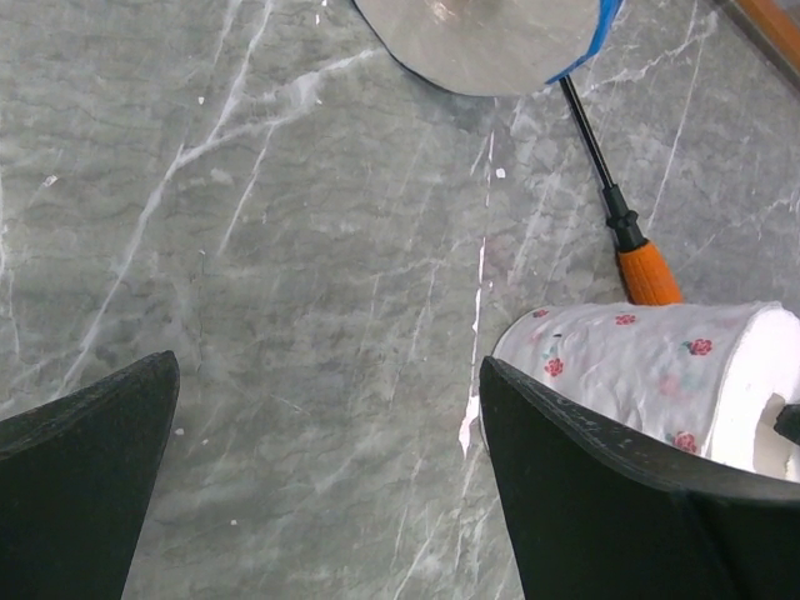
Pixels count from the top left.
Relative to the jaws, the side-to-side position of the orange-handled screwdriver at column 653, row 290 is 19.8 cm to the right.
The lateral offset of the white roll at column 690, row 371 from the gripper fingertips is 13.6 cm to the right.
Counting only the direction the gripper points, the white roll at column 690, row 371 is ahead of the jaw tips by 2.9 cm.
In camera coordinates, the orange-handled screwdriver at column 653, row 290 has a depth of 34.0 cm.
